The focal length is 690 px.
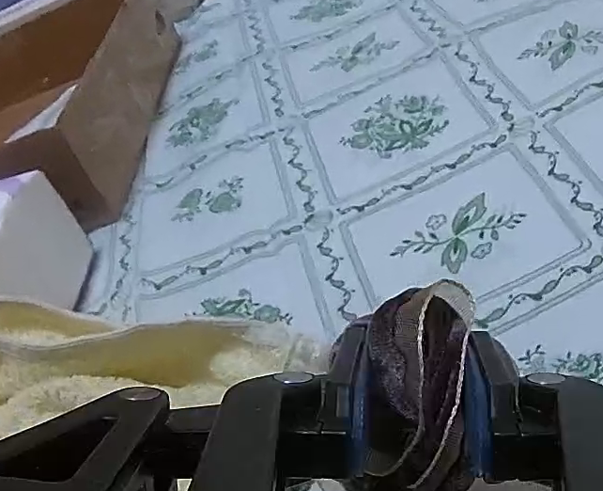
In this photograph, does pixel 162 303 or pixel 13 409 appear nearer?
pixel 13 409

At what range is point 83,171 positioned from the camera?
13.88 inches

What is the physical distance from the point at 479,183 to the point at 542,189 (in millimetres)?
28

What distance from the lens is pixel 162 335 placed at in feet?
0.785

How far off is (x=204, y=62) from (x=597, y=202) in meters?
0.303

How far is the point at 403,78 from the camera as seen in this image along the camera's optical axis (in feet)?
1.198

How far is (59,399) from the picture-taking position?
0.760 ft

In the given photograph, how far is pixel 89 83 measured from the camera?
37.5 cm

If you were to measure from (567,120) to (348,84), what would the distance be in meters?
0.136

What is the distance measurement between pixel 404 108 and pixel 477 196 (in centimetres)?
8.1

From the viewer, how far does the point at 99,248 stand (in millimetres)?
362

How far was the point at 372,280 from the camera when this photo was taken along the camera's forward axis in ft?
0.908

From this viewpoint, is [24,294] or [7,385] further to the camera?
[24,294]

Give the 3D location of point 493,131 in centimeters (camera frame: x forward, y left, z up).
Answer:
(31.2, -8.8, 5.2)

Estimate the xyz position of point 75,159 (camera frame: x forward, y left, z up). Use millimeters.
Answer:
(347, 117, 42)

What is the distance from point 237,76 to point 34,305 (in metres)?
0.235

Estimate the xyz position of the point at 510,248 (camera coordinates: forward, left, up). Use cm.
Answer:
(25.9, -7.9, -0.2)

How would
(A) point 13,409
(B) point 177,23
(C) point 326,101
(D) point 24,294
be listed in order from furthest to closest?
1. (B) point 177,23
2. (C) point 326,101
3. (D) point 24,294
4. (A) point 13,409

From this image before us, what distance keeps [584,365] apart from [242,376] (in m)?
0.113

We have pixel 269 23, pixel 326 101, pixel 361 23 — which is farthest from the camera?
pixel 269 23

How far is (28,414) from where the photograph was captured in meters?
0.230

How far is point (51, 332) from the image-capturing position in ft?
0.817
